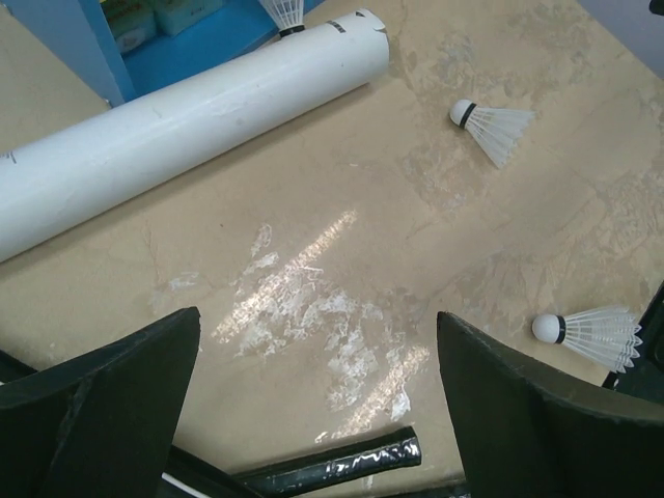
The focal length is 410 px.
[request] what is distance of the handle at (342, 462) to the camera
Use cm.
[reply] About 30.2 cm.
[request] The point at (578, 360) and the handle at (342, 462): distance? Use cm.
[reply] About 25.4 cm.
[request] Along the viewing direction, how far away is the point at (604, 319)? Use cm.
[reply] About 36.3 cm.
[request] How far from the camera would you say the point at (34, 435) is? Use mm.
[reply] About 66 mm.
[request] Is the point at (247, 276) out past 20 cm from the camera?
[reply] Yes.
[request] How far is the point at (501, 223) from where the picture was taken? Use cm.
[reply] About 41.6 cm.
